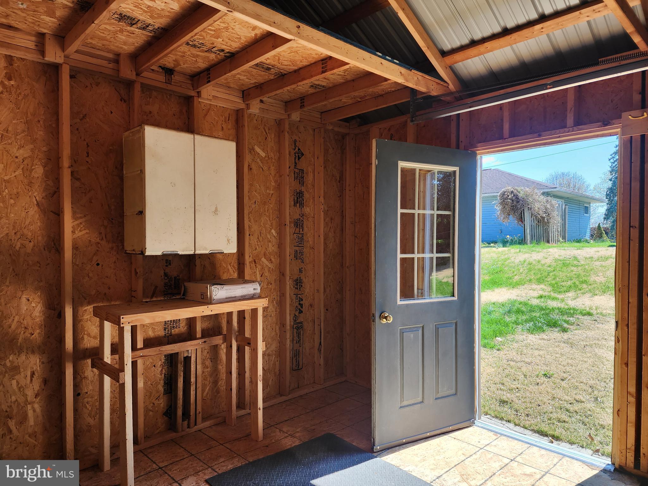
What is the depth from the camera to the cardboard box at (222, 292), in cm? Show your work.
Edges: (183, 295), (260, 287)
Physical span across the view ≈ 53.1 cm
Span in the image = sqrt((260 - 183)^2 + (295 - 287)^2) = 77 px
Focal length ≈ 430 px
Distance from the camera = focal length * physical span / span in the image = 430 * 53.1 / 77 = 296.5 cm
